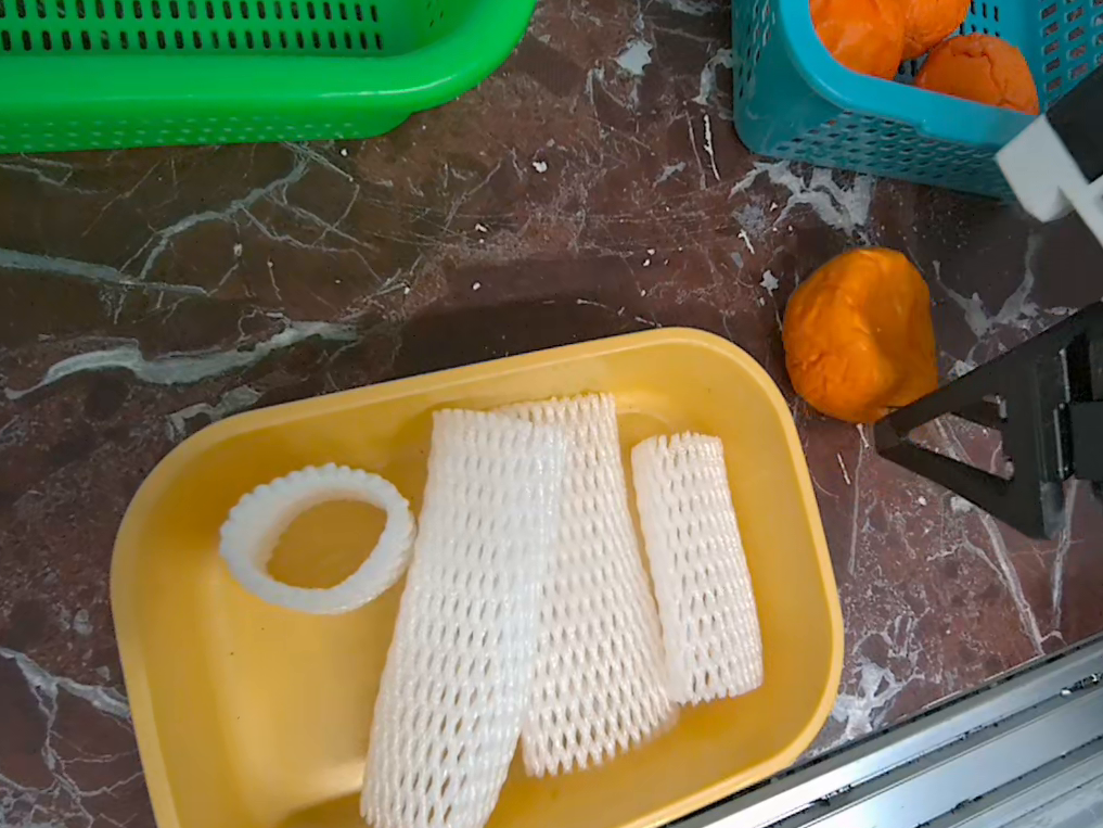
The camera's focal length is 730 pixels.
Operator: Does the orange at (856, 328) measure less than 0.04 m from side to side? (yes/no)
Robot: no
Operator: Estimate how far from the lens the orange at (856, 328) is. In m, please.
Robot: 0.327 m
